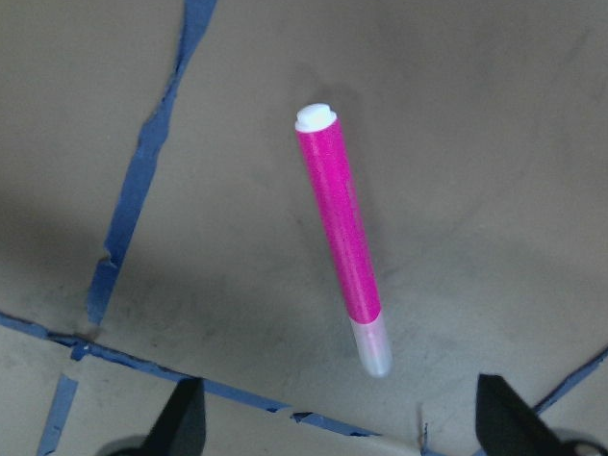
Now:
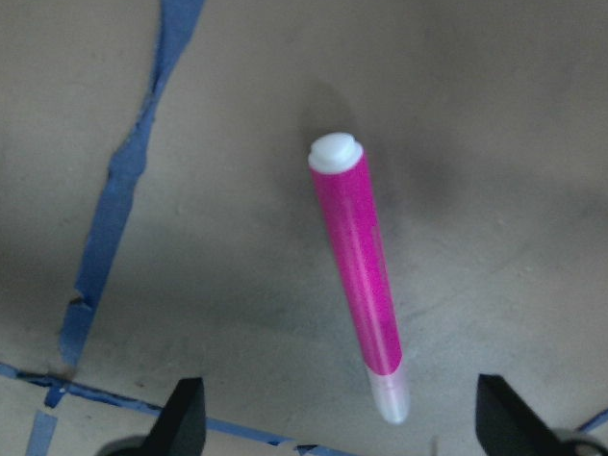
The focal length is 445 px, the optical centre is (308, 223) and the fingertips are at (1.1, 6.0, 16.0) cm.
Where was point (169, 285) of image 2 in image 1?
[182, 243]
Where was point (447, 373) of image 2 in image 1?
[423, 331]
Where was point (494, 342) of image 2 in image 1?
[460, 299]
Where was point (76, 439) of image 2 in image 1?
[93, 405]
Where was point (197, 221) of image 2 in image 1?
[207, 182]
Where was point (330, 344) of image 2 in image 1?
[319, 303]
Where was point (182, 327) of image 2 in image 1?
[192, 285]
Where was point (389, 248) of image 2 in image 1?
[364, 208]
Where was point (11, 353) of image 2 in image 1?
[44, 312]
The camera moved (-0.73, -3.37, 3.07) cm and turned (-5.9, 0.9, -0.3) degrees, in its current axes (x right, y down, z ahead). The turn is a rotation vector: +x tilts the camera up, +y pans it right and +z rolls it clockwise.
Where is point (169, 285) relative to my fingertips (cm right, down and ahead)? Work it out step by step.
Same point in image 1: (182, 243)
Lens distortion: small
Corrected for the turn = (182, 243) rotated by (5.9, -0.9, 0.3) degrees = (174, 196)
Shift in y = 196 - 285 = -89 px
Pixels from centre = 196 - 223 = -27 px
Depth = (focal length * move down - pixels from centre * move ahead) / shift = (445 * (-3.37) - (-27) * 3.07) / (-89) = (-1499.65 - (-82.89)) / (-89) = -1416.76 / (-89) = 15.9 cm
Right of the camera = (x - centre x) * depth / focal length = (169 - 308) * 15.9 / 445 = -5.0 cm
Down from the camera = (y - centre y) * depth / focal length = (285 - 223) * 15.9 / 445 = 2.2 cm
From the fingertips = (right, down, depth) - fingertips = (-5.0, 2.2, 15.9) - (1.1, 6.0, 16.0) = (-6.1, -3.8, -0.1) cm
If I closed now, would that point be between the fingertips? no
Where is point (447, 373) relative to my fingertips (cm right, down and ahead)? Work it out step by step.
Same point in image 1: (423, 331)
Lens distortion: small
Corrected for the turn = (423, 331) rotated by (5.9, -0.9, 0.3) degrees = (413, 284)
Shift in y = 284 - 373 = -89 px
Pixels from centre = 284 - 223 = 61 px
Depth = (focal length * move down - pixels from centre * move ahead) / shift = (445 * (-3.37) - 61 * 3.07) / (-89) = (-1499.65 - 187.27) / (-89) = -1686.92 / (-89) = 19.0 cm
Right of the camera = (x - centre x) * depth / focal length = (447 - 308) * 19.0 / 445 = 5.9 cm
Down from the camera = (y - centre y) * depth / focal length = (373 - 223) * 19.0 / 445 = 6.4 cm
From the fingertips = (right, down, depth) - fingertips = (5.9, 6.4, 19.0) - (1.1, 6.0, 16.0) = (4.8, 0.4, 3.0) cm
If I closed now, would that point be between the fingertips? no
